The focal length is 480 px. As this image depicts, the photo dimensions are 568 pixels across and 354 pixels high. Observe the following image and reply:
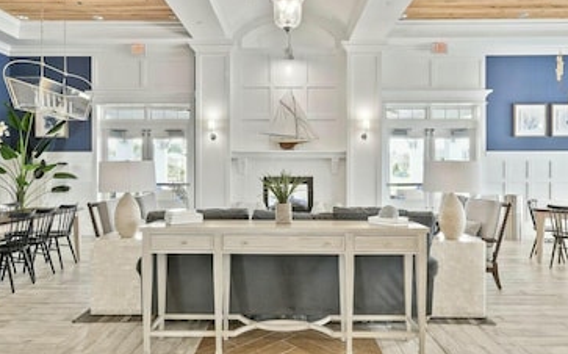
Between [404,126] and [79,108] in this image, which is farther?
[404,126]

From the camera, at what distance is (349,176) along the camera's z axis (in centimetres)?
813

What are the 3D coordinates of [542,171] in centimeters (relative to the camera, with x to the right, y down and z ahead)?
(456, -11, 856)

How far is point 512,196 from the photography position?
8.10 meters

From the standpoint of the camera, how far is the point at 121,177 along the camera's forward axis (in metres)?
4.02

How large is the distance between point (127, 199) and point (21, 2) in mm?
4361

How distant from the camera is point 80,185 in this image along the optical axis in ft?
28.4

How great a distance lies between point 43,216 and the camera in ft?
19.0

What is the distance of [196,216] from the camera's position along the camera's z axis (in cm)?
386

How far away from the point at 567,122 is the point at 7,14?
31.4 feet

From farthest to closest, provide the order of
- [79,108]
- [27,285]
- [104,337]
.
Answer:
1. [79,108]
2. [27,285]
3. [104,337]

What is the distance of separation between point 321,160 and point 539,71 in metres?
4.22

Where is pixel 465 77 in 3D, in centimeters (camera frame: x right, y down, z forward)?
(319, -176, 840)

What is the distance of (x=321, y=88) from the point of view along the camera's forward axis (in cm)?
833

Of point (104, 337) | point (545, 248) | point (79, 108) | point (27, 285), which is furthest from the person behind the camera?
point (545, 248)

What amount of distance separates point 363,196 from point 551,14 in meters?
4.13

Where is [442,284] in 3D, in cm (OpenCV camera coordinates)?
(140, 94, 435)

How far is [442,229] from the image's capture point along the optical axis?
14.4 feet

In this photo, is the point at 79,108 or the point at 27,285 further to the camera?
the point at 79,108

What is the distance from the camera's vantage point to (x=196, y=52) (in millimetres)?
8080

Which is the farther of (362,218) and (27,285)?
(27,285)

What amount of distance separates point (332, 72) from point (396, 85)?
46.2 inches

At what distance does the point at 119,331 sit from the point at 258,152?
4.65 m
